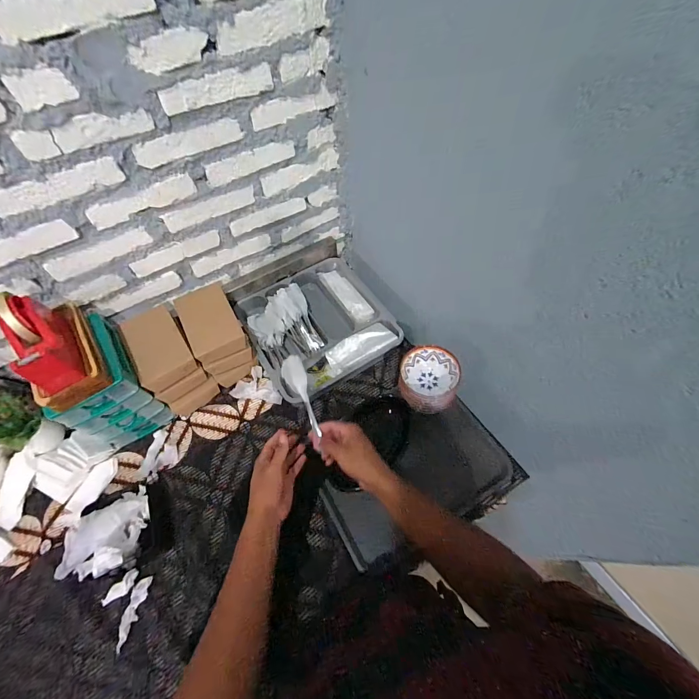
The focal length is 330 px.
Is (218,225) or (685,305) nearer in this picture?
(685,305)

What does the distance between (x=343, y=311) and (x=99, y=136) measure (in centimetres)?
56.7

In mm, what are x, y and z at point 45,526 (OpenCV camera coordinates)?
(-605, 351, 656)

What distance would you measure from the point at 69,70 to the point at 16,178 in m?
0.184

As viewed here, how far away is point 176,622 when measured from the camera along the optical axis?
585mm

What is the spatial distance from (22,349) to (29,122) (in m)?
0.338

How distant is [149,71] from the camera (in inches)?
19.73

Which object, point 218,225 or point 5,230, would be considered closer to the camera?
point 5,230

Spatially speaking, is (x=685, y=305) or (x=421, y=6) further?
(x=421, y=6)

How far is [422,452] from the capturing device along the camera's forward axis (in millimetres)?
679

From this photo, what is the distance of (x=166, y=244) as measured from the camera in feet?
2.327

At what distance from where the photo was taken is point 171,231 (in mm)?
694

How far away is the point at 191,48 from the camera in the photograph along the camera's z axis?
1.679 ft

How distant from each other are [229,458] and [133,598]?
10.67 inches

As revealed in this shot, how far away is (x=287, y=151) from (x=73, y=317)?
0.540 meters

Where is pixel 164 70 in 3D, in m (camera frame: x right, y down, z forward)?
(-0.286, -0.431, 0.510)

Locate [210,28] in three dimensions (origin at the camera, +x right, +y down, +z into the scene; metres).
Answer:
(-0.213, -0.493, 0.506)

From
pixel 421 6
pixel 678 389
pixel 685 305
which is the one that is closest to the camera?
pixel 685 305

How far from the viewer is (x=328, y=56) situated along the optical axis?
2.028ft

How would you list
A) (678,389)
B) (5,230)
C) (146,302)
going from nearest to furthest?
(678,389)
(5,230)
(146,302)

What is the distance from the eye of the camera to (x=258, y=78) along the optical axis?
0.586 m

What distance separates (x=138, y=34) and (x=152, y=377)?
22.13 inches

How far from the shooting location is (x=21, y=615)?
0.609 m
